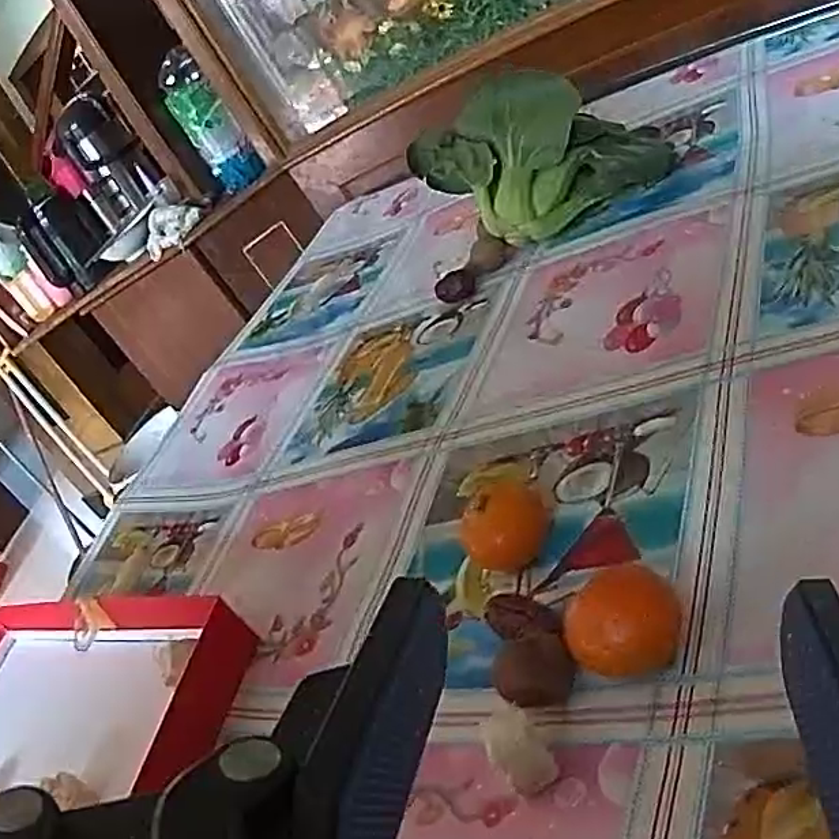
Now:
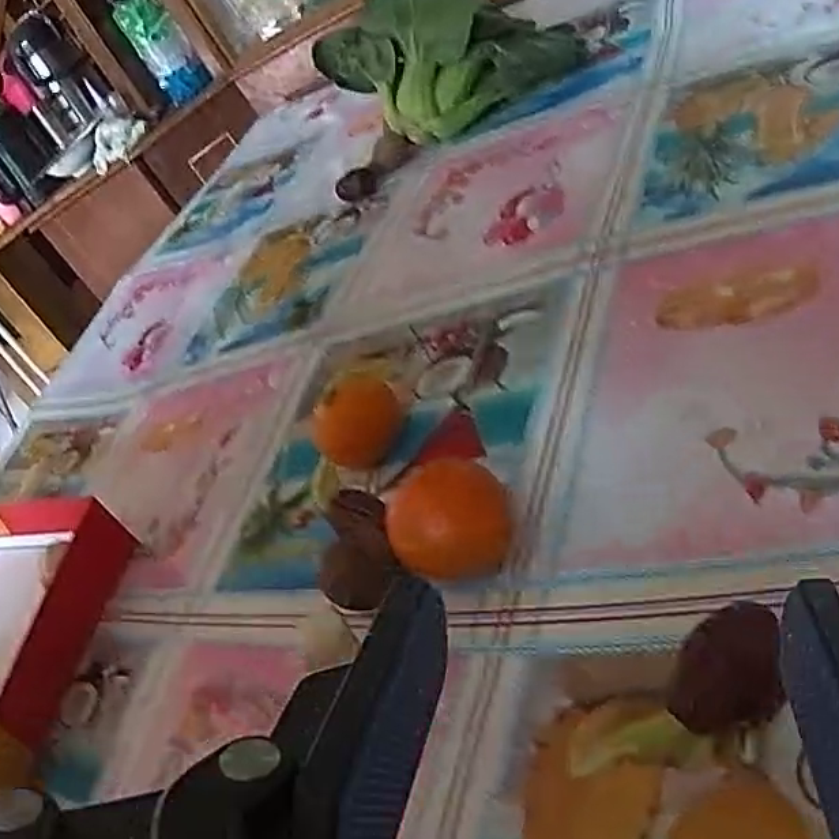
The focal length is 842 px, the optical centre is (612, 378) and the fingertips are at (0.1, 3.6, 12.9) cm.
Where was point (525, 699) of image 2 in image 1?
[711, 783]
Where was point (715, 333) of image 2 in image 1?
out of view
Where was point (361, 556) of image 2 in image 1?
[536, 658]
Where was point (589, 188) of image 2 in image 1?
[704, 295]
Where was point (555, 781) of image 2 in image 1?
out of view
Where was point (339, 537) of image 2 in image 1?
[503, 639]
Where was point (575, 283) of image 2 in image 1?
[707, 391]
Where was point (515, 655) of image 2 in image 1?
[697, 744]
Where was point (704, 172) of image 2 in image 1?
[818, 280]
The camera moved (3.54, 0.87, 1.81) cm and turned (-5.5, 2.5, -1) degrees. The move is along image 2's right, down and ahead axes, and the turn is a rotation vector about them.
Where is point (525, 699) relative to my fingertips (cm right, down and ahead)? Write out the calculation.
In image 1: (711, 783)
Lens distortion: too large to triangulate
Depth by eye ≈ 18.7 cm
Right of the camera ≈ -2.1 cm
Down from the camera ≈ 7.5 cm
From the fingertips = (right, down, depth) - fingertips = (-2.1, 7.5, 18.7) - (0.1, 3.6, 12.9) = (-2.2, 3.9, 5.8) cm
Between the fingers? no
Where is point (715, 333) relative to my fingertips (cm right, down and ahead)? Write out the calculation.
In image 1: out of view, so can't triangulate
Depth by eye ≈ 25.0 cm
Right of the camera = (x - centre x) · depth / focal length = (715 - 612) · 25.0 / 842 = 3.1 cm
Down from the camera = (y - centre y) · depth / focal length = (333 - 378) · 25.0 / 842 = -1.3 cm
From the fingertips = (right, down, depth) - fingertips = (3.1, -1.3, 25.0) - (0.1, 3.6, 12.9) = (3.0, -4.9, 12.1) cm
Between the fingers? no
